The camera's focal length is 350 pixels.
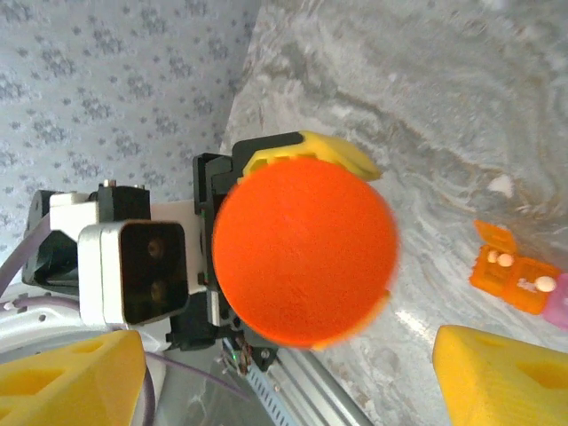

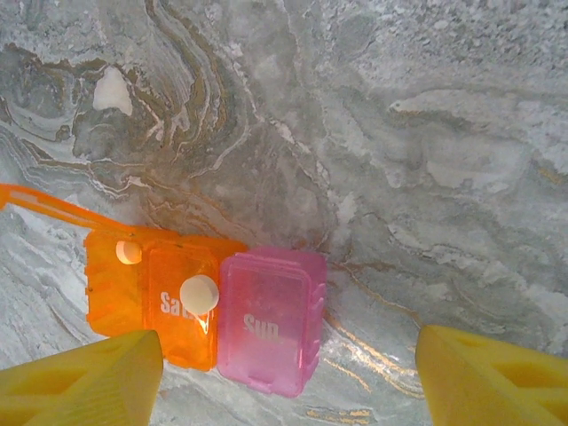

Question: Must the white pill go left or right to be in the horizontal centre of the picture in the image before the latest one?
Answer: left

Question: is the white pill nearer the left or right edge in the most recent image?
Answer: left

